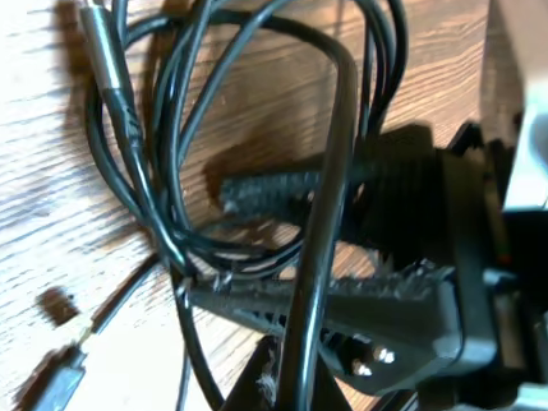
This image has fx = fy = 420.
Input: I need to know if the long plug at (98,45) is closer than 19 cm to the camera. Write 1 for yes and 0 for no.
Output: 1
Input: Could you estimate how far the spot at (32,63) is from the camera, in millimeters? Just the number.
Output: 120
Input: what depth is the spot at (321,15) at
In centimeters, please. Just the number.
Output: 18.4
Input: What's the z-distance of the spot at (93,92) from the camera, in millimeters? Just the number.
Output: 131
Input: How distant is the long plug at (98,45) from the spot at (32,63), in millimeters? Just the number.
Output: 19
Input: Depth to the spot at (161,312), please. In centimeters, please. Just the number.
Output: 17.6
